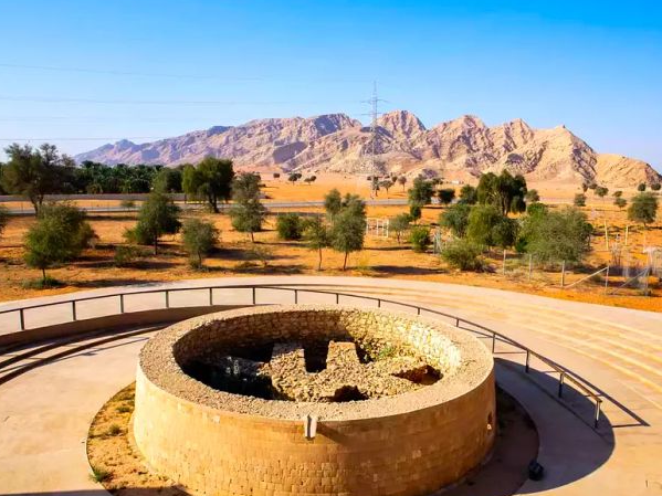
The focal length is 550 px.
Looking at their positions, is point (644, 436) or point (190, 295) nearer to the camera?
point (644, 436)

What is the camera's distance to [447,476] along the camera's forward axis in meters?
11.1

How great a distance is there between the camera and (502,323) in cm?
2169

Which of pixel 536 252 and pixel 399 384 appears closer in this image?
pixel 399 384

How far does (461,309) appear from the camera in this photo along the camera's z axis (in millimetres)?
23280

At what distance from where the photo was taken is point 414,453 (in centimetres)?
1058

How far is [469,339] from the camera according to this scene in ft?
50.3

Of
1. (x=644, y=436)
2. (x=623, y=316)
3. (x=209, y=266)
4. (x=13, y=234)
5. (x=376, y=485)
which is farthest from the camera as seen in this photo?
(x=13, y=234)

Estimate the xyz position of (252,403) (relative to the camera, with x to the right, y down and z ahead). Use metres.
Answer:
(-1.54, 3.07, 10.82)

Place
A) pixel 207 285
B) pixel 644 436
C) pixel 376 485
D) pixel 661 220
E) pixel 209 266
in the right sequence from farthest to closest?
pixel 661 220, pixel 209 266, pixel 207 285, pixel 644 436, pixel 376 485

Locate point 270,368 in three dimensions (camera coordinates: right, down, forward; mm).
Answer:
(-1678, 3331, 15181)

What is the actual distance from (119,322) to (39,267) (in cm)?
982

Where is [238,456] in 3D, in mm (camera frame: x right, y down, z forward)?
(-1738, 3914, 10297)

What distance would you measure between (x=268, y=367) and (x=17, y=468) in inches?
245

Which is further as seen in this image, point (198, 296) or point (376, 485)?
point (198, 296)

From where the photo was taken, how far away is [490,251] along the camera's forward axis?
39.7 metres

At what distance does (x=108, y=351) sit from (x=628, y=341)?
17660 mm

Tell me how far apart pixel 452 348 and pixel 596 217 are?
5727cm

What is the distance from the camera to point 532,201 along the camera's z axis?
244 ft

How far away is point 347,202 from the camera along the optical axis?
5396 cm

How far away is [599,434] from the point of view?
13.0 m

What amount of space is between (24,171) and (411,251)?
1354 inches

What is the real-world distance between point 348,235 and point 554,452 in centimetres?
2033
